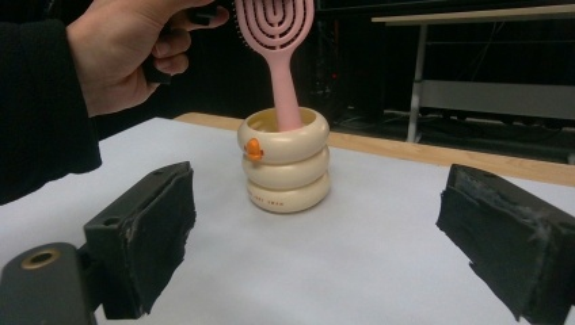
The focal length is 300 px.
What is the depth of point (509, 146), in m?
1.636
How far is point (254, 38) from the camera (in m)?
0.282
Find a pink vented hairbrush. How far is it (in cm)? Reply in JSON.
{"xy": [274, 20], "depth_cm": 27.6}
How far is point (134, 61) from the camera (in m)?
0.216
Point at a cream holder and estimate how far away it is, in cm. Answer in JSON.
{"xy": [286, 156], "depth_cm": 29.6}
